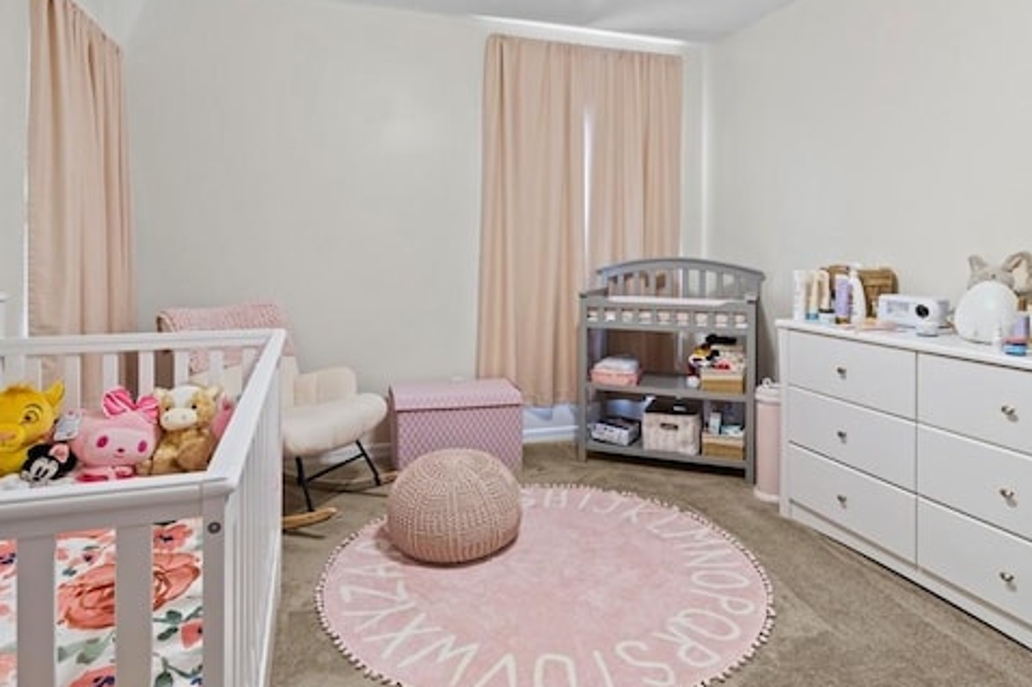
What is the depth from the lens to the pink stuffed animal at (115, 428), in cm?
175.5
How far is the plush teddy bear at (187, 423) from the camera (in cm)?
181.7
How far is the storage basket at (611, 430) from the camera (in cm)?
327.7
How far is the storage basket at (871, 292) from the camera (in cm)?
263.0
